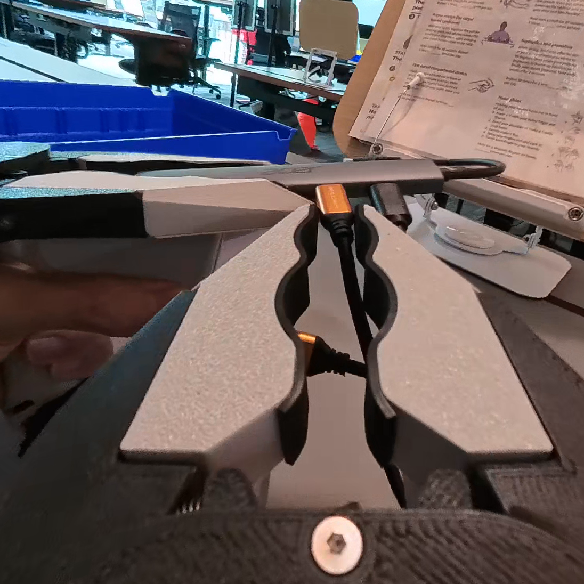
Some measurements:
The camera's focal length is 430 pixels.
the depth at the black plug located at (x=389, y=202)?
5.9 in.
the depth at the blue bin located at (x=91, y=116)?
19.0 in.
the depth at the point at (x=164, y=130)?
21.9 in.
